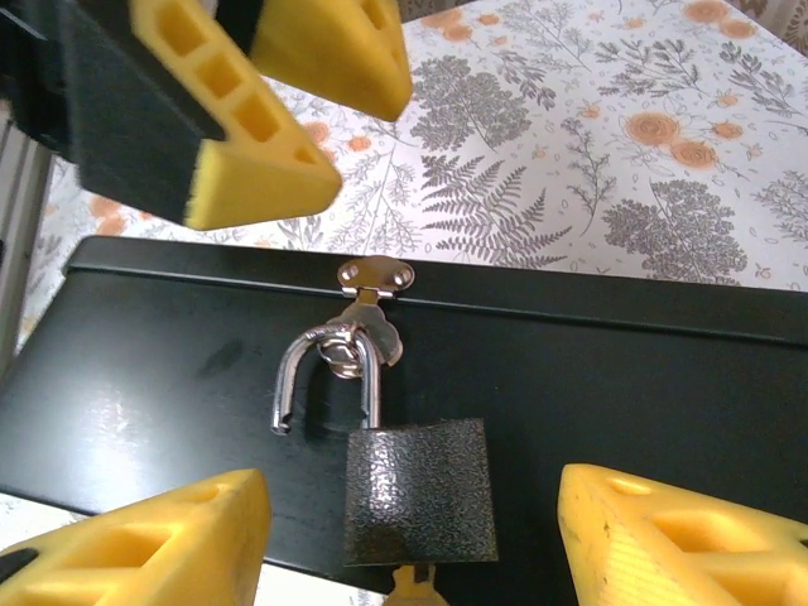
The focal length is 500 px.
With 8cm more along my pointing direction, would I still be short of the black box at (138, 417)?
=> No
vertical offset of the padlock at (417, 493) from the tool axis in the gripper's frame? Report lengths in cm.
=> 0.2 down
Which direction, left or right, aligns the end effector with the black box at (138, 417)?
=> left
